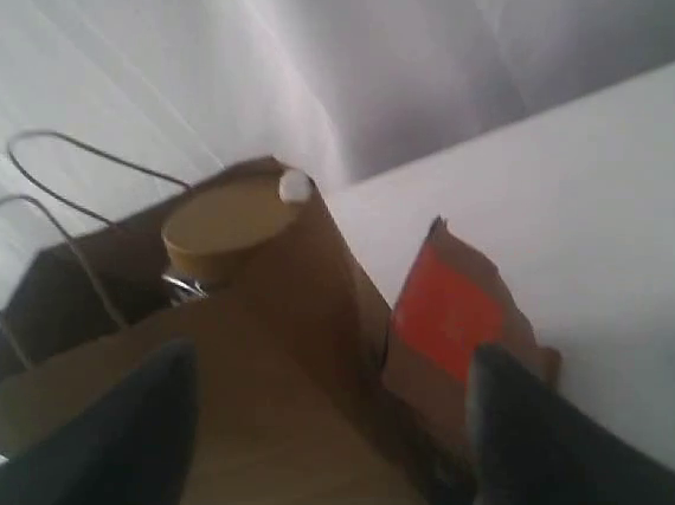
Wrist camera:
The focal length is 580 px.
bag (x, y)	(262, 446)
